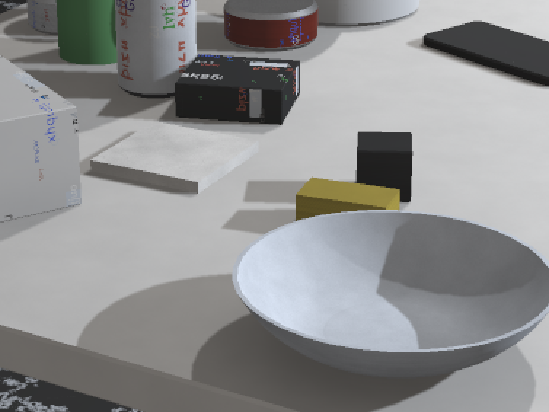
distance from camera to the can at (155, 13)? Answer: Its depth is about 130 cm.
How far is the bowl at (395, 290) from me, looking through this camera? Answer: Around 100 cm.
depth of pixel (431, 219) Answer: That's 101 cm.
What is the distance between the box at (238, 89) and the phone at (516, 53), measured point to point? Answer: 28 cm or so.
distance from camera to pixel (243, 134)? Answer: Approximately 125 cm.
